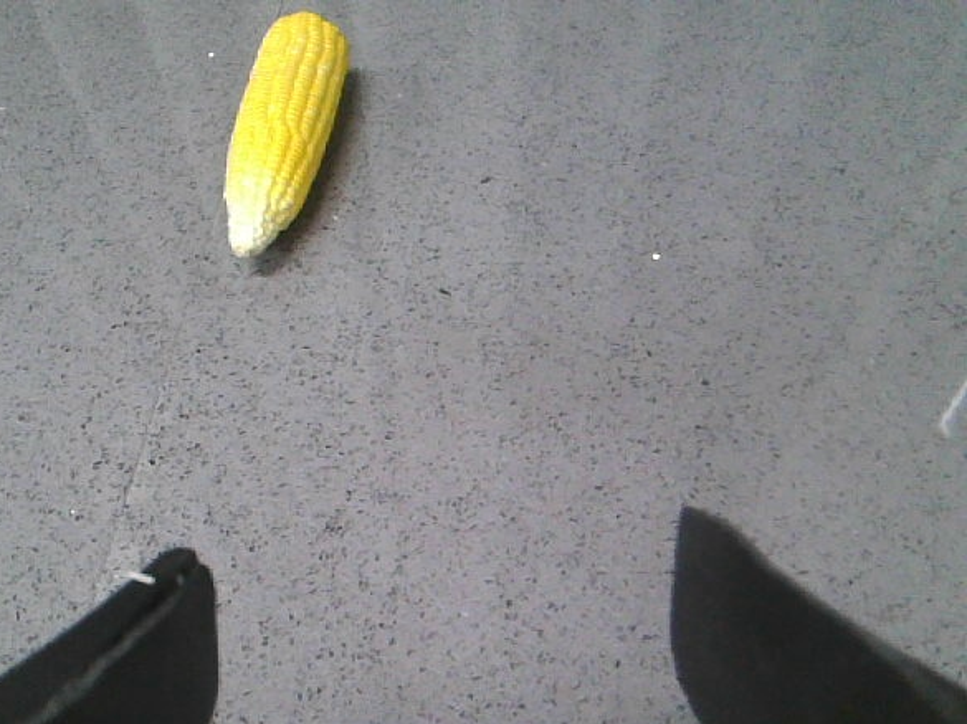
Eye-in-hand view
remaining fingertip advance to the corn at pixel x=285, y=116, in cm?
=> 33.9 cm ahead.
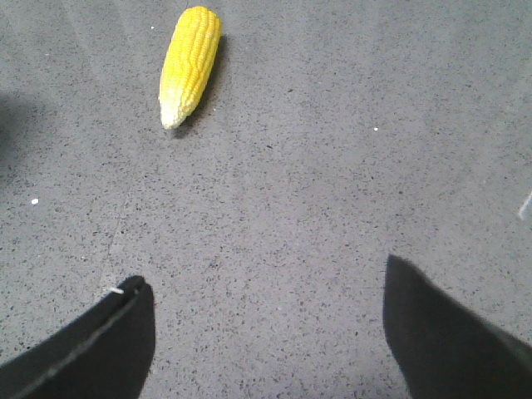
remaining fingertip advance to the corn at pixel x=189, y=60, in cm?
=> 33.7 cm ahead.
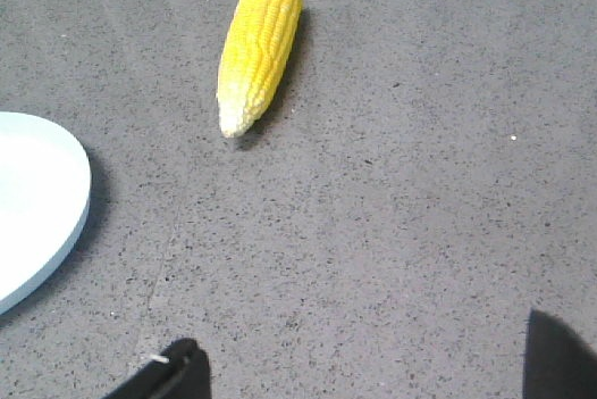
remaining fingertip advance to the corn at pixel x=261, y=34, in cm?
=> 34.6 cm ahead.
